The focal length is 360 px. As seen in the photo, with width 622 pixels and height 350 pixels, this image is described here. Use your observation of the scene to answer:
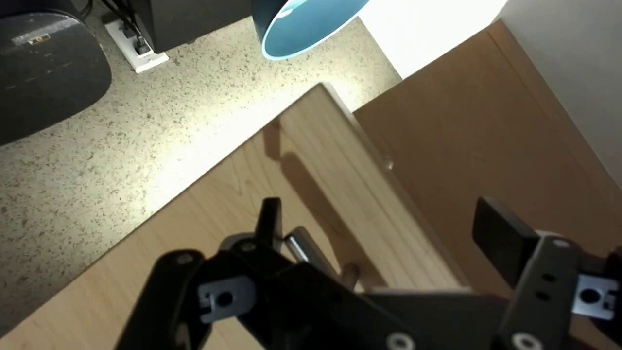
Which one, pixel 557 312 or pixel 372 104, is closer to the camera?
pixel 557 312

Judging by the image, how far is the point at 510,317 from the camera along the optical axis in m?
0.08

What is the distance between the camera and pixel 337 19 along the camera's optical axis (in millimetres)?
677

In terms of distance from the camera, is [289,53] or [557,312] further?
[289,53]

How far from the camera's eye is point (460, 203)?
50.1 centimetres

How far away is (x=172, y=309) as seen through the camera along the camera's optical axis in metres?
0.09

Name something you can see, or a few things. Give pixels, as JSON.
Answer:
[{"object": "silver handle", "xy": [306, 248]}]

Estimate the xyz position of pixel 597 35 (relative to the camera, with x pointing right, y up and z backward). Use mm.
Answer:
(410, 202, -514)

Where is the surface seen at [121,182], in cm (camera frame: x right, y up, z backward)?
(-34.9, -1.3, -65.2)

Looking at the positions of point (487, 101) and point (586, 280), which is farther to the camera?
point (487, 101)

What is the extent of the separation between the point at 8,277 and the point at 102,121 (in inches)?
11.39

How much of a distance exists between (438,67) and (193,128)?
476 mm

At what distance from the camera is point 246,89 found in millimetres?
781

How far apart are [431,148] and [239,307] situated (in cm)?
43.0

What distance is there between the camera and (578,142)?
0.62 metres

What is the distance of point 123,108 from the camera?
67.0cm

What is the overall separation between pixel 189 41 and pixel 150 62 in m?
0.09

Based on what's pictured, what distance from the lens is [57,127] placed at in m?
0.62
